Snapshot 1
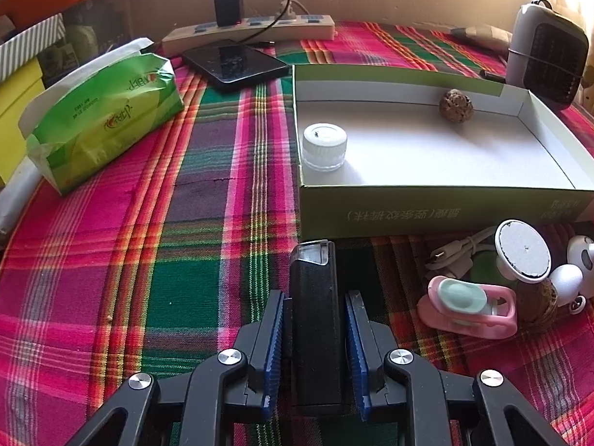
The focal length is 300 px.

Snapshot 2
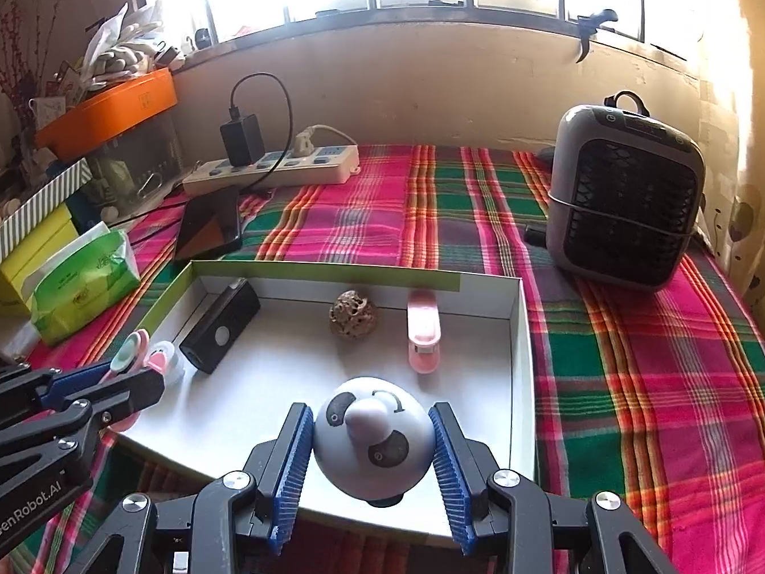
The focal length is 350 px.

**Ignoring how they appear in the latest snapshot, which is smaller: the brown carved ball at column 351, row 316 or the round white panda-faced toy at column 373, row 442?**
brown carved ball

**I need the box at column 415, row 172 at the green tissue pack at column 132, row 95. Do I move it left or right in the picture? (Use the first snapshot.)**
left

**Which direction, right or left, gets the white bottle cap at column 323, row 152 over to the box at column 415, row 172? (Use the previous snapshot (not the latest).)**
right

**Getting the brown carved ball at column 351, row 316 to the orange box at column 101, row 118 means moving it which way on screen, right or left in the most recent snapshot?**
left

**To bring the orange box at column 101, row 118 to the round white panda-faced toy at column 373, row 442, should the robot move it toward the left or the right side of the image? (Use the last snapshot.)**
right

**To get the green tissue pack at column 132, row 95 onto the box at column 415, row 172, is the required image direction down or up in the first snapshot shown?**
down

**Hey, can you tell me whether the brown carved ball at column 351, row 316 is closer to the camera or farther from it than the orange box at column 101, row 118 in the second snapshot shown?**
closer

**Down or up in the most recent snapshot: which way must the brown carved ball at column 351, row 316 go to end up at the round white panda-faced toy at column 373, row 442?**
down

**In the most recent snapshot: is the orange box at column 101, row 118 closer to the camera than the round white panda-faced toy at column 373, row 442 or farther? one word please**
farther

